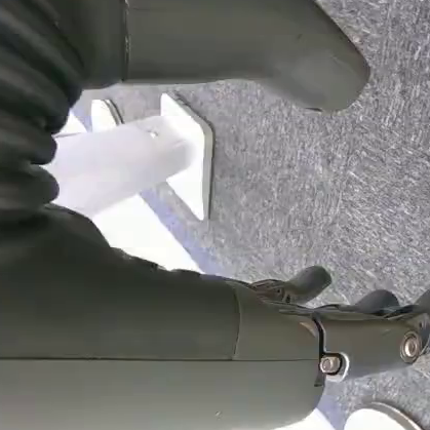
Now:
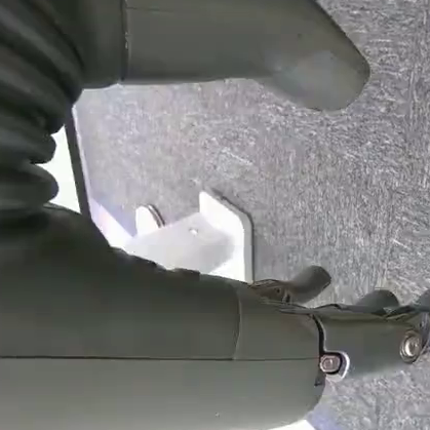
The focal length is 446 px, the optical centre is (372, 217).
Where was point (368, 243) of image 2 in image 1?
[326, 172]
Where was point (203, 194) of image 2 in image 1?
[165, 96]
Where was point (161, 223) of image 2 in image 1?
[119, 120]
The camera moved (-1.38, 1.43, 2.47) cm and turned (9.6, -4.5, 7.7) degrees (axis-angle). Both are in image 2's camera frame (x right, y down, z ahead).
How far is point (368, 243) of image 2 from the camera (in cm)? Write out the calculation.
Same point in image 1: (326, 172)
Lens distortion: small
With the camera's turn undone = (326, 172) rotated by (-9.6, 4.5, -7.7) degrees = (361, 251)
Shift in y = 251 − 243 = 8 px, too small to triangulate
Estimated depth ≈ 78.9 cm
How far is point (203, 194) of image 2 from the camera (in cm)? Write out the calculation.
Same point in image 1: (165, 96)
Lens distortion: small
With the camera's turn undone = (165, 96) rotated by (-9.6, 4.5, -7.7) degrees = (202, 200)
Shift in y = 200 − 194 = 6 px, too small to triangulate
Estimated depth ≈ 116.8 cm
